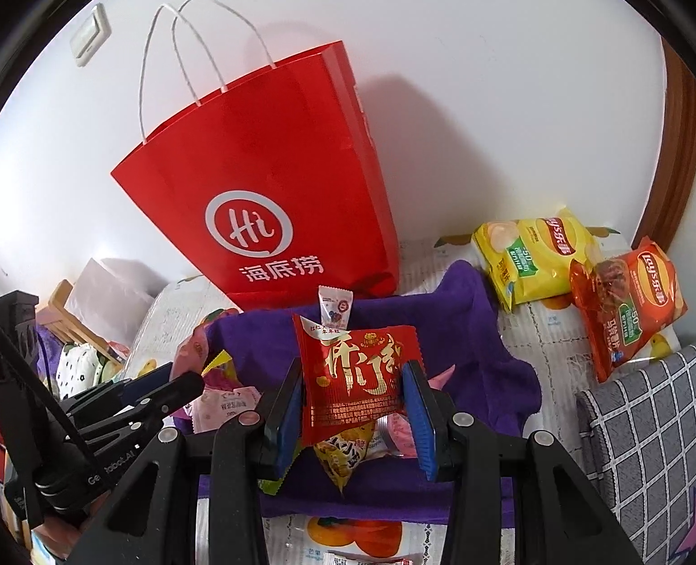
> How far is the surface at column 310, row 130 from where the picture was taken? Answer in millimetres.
162 millimetres
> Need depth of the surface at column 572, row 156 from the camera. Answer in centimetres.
25 centimetres
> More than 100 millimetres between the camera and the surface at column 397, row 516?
Yes
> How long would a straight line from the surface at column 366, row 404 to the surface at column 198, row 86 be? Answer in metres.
0.37 metres
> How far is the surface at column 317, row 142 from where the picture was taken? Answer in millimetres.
170 millimetres
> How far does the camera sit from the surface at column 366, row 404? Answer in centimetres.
10 centimetres
